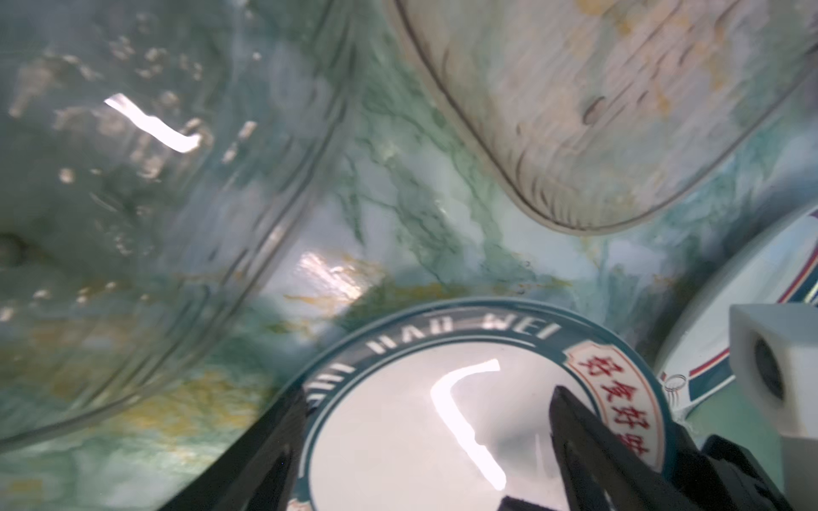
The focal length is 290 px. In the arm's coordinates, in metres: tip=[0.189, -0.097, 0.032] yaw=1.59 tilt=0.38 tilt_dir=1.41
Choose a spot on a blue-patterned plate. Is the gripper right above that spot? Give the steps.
Blue-patterned plate: at (430, 392)
Where the gripper would land: (409, 364)
Gap right in the image: about 0.007 m
Gap up in the image: about -0.017 m
Image right, in the arm's axes = (cos(yaw), sin(yaw)) = (cos(1.59), sin(1.59)) = (-0.019, 1.000)
Image up, in the arm's axes = (-sin(yaw), cos(yaw)) = (-1.000, -0.019)
Move = gap right * image right + gap up * image up = 0.007 * (-0.019, 1.000) + (-0.017) * (-1.000, -0.019) = (0.017, 0.007) m
Goal = tip + move = (0.189, -0.097) + (0.017, 0.007) = (0.206, -0.090) m
Length of the move = sqrt(0.017^2 + 0.007^2) = 0.018 m
Lined up (within 0.02 m)? 0.018 < 0.02, so yes
